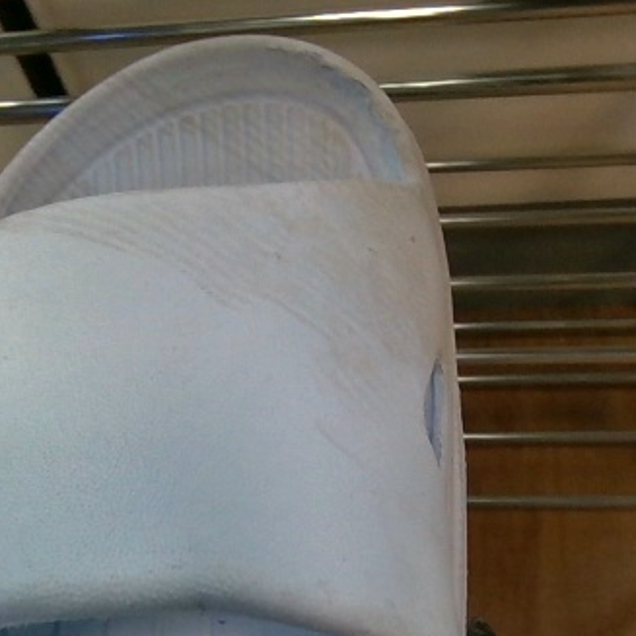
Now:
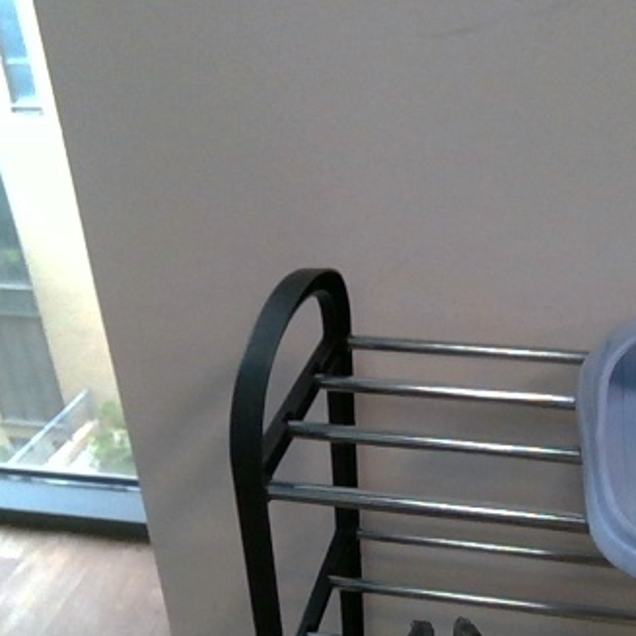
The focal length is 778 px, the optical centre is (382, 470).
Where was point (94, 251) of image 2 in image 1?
out of view
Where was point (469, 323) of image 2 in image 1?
out of view
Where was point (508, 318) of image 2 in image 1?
out of view
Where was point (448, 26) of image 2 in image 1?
out of view
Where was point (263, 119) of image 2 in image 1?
out of view
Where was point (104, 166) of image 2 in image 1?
out of view
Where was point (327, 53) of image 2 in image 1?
out of view
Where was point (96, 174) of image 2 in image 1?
out of view
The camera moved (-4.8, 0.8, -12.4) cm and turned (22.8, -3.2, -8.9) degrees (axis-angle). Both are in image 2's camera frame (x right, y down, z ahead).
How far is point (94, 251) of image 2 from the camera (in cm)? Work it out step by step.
Match in image 1: out of view, so can't triangulate
Estimated depth: about 54.6 cm
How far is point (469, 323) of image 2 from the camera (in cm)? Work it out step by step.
Match in image 1: out of view, so can't triangulate
Estimated depth: about 51.9 cm
